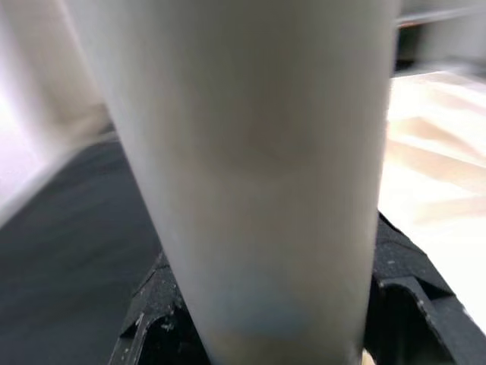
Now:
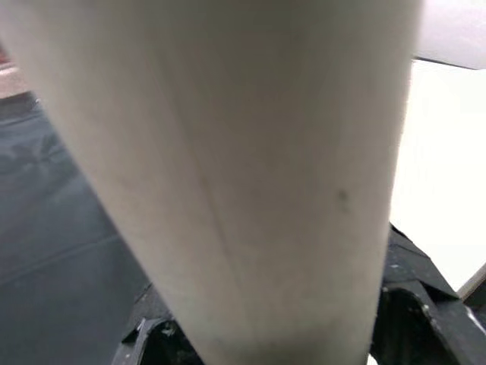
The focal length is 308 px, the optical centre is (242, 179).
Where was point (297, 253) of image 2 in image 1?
out of view
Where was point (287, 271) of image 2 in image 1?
out of view
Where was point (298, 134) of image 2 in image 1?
out of view
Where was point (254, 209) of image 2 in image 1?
out of view
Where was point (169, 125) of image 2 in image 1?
out of view
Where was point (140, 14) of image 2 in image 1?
out of view
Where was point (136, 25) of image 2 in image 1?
out of view
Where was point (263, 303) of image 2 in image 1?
out of view
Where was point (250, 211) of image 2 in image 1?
out of view
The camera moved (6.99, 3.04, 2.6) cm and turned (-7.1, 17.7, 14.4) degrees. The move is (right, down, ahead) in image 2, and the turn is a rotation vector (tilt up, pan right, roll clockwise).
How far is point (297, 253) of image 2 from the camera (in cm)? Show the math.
In image 1: out of view, so can't triangulate
Depth by eye ≈ 5.4 cm
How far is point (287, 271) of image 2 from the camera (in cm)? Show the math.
In image 1: out of view, so can't triangulate
Depth by eye ≈ 5.6 cm
